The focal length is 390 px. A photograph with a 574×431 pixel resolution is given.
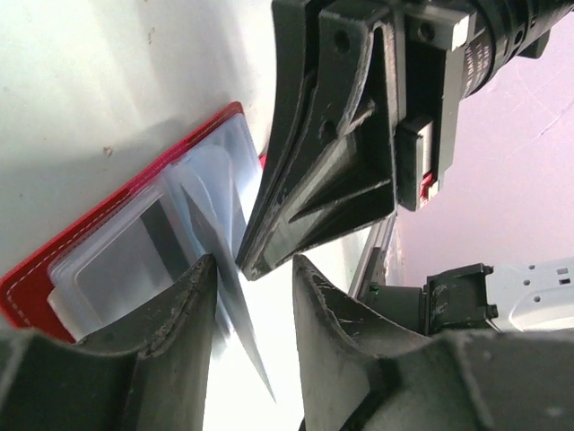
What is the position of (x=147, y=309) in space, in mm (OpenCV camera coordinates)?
(-33, 22, 90)

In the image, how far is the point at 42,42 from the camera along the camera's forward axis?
4.54 inches

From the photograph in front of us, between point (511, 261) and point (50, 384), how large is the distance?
0.827m

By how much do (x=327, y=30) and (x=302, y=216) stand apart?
0.075 m

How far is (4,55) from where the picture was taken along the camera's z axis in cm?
10.5

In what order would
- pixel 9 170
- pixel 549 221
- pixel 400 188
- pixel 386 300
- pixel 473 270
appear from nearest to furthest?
pixel 9 170 → pixel 400 188 → pixel 473 270 → pixel 386 300 → pixel 549 221

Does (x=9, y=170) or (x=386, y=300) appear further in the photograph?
(x=386, y=300)

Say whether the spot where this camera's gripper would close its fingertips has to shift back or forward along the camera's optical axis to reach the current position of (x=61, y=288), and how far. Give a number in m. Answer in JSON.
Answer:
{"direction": "back", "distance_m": 0.033}

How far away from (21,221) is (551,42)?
2.219 ft

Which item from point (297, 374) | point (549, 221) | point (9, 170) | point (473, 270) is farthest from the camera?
point (549, 221)

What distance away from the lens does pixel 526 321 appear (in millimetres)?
372

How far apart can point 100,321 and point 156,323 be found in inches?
2.33

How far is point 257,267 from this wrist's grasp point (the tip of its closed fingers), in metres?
0.028

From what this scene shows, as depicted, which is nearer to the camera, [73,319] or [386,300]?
[73,319]

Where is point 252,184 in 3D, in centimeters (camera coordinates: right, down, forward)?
(-2.0, -1.7, 21.3)

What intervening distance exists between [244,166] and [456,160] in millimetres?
571

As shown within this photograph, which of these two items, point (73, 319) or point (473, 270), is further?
point (473, 270)

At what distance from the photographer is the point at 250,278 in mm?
180

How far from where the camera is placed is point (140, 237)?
13.9 centimetres

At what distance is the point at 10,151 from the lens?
0.105 metres

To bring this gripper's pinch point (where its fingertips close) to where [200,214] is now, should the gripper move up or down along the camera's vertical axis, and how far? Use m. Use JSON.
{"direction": "up", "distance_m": 0.019}

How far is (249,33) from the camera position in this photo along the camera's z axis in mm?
243

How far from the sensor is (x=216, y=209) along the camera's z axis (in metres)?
0.180

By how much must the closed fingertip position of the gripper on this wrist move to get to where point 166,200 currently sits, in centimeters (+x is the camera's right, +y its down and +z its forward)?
(-3.5, -2.4, 0.3)

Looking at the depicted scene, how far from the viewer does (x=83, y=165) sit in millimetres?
128

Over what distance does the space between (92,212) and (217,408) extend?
126 mm

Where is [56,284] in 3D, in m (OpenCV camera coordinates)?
(-0.073, 0.022, 0.115)
